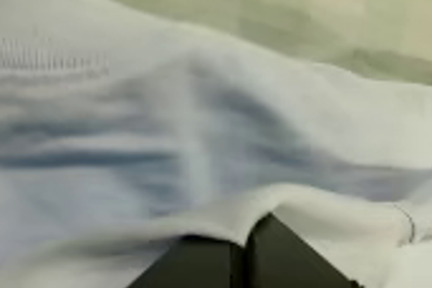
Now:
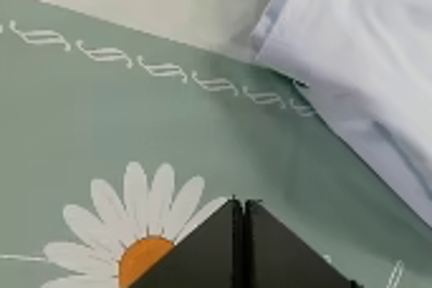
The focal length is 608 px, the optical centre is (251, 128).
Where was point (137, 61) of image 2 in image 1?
out of view
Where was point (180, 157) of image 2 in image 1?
out of view
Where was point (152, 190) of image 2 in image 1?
out of view
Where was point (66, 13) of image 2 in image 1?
out of view
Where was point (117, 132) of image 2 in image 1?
out of view
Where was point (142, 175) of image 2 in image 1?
out of view
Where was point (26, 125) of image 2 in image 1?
out of view
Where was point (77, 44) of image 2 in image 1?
out of view
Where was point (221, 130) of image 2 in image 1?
out of view
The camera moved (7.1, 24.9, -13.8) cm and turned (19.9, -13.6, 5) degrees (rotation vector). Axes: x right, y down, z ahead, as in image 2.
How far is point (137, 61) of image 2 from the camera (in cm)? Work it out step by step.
Same point in image 1: out of view, so can't triangulate
Depth by eye ≈ 33.6 cm
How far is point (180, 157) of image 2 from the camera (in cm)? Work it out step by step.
Same point in image 1: out of view, so can't triangulate
Depth by eye ≈ 34.4 cm
